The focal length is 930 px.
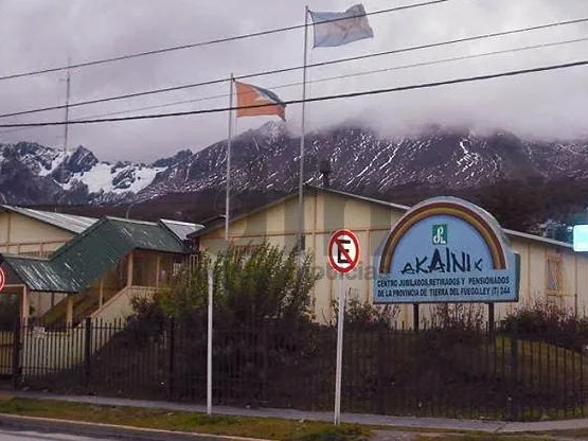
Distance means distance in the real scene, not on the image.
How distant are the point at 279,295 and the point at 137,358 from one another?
3.96 metres

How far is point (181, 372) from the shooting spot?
2019 centimetres

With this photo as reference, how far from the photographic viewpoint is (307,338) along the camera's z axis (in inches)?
779

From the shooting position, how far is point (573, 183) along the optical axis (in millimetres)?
79639

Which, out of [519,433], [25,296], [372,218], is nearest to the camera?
[519,433]

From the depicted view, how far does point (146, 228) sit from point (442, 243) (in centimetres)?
1351

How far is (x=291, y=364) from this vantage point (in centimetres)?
1923

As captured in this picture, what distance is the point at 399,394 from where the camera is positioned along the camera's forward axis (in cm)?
1813

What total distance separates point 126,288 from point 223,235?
16.3 feet

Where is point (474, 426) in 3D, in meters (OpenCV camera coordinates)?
(3.07, 3.52, 15.92)

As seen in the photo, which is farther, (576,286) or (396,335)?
(576,286)

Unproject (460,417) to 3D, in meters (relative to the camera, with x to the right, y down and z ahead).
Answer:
(3.05, 3.60, 17.10)

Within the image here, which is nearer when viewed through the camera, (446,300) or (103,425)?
(103,425)

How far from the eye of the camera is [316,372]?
19.4m

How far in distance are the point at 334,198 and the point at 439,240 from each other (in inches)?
385

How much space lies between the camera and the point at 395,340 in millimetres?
18532

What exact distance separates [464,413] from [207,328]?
18.5ft

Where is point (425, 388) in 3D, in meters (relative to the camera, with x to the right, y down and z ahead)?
(2.53, 3.23, 17.95)

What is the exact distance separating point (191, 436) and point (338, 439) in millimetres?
2706

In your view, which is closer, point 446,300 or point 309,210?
point 446,300

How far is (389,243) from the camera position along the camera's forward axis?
22.1 meters

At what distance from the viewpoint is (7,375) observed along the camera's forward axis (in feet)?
79.1

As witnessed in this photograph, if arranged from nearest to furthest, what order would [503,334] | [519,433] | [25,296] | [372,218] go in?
[519,433], [503,334], [25,296], [372,218]
